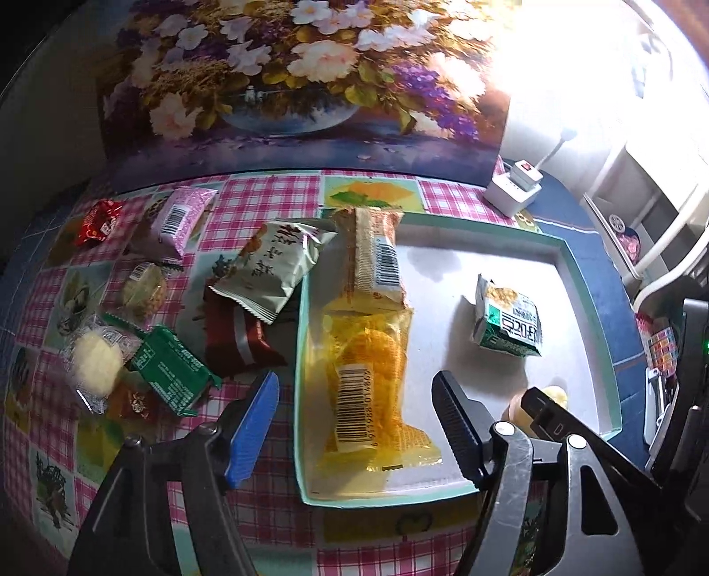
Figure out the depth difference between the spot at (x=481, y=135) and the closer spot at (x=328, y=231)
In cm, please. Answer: I'd say 8 centimeters.
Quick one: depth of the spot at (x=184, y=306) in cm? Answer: It's roughly 21 centimeters from the lens.
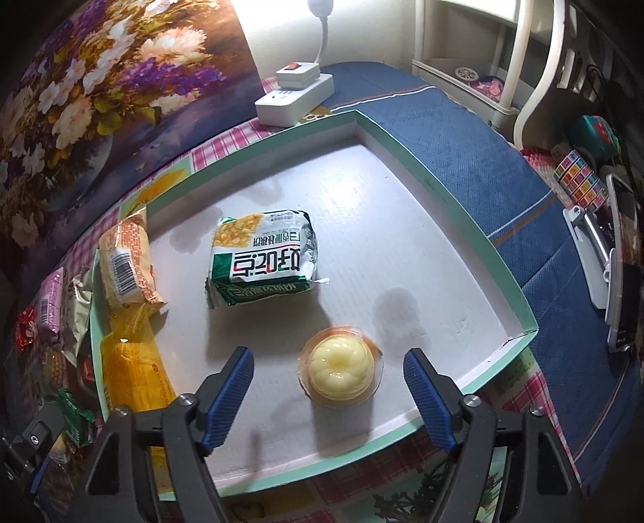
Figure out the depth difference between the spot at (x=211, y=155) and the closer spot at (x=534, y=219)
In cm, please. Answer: I'd say 7 centimeters.
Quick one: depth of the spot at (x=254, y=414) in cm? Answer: It's roughly 13 centimeters from the lens.
